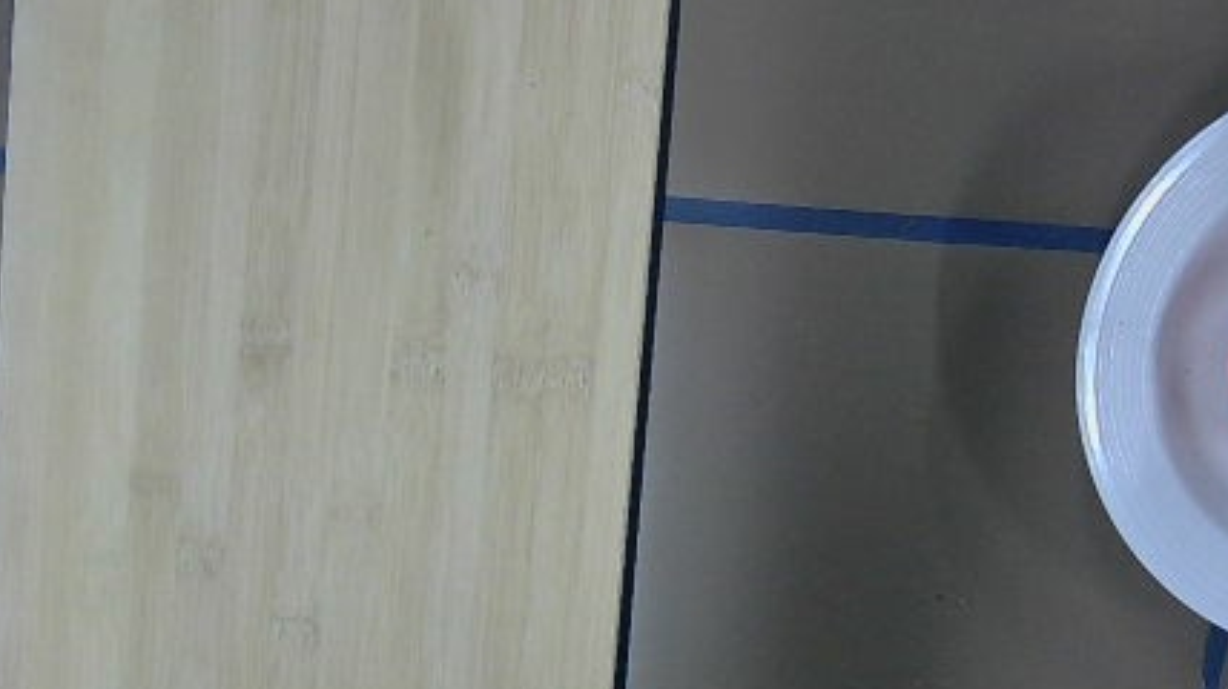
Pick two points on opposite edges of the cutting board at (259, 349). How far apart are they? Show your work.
True span ≈ 24.4 cm
Endpoints: (0, 329), (638, 379)
Apparent span = √((638 − 0)² + (379 − 329)²) = 640 px
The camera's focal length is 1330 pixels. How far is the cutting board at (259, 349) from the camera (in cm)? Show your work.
Distance = focal length × true span / apparent span = 1330 × 24.4 / 640 = 50.7 cm
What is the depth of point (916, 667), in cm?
53.5
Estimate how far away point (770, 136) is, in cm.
51.6
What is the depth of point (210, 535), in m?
0.51
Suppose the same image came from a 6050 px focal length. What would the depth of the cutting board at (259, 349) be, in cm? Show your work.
Distance = focal length × true span / apparent span = 6050 × 24.4 / 640 = 230.7 cm
